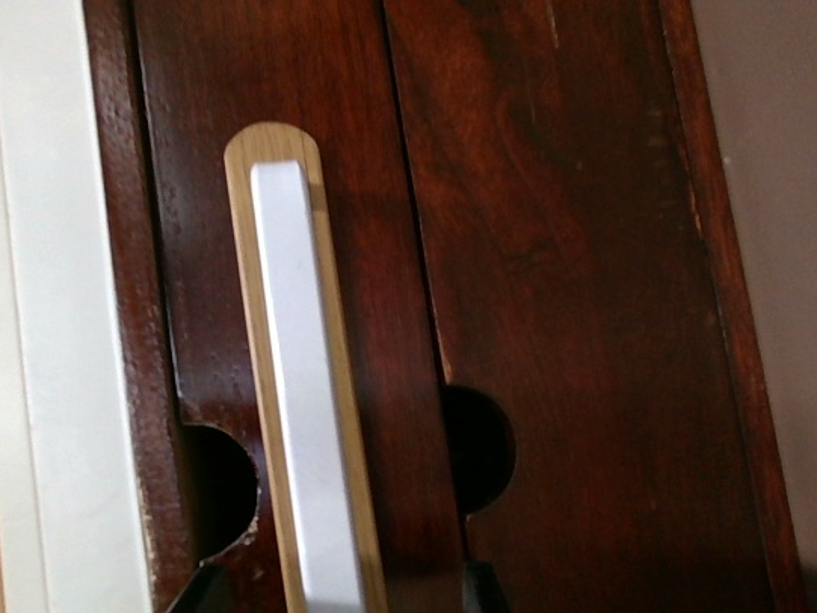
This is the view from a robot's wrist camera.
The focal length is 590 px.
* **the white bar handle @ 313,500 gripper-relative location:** 0.00 m to the left / 0.02 m up / 0.02 m back
